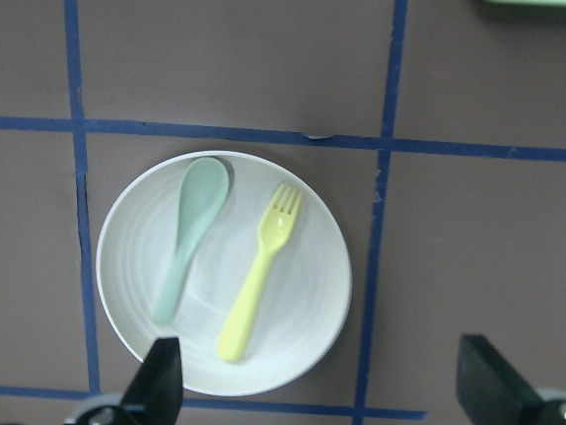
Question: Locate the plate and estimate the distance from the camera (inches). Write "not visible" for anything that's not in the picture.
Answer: (306, 296), 16 inches

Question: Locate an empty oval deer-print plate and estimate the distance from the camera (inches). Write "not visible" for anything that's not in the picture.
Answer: not visible

